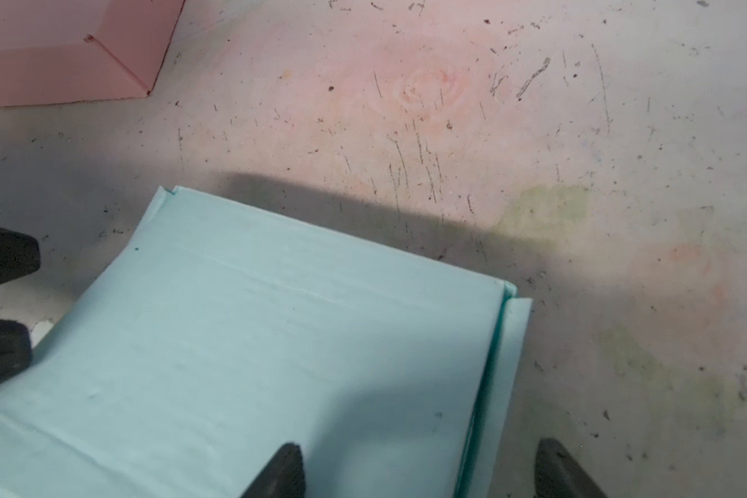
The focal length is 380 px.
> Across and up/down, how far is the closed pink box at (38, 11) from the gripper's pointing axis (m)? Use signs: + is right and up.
-0.219, 0.100
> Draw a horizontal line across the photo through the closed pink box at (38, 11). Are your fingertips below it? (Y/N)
Y
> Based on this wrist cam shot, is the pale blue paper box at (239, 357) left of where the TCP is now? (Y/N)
Y
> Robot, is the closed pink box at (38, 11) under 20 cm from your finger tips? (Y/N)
N
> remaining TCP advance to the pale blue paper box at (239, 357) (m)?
0.030
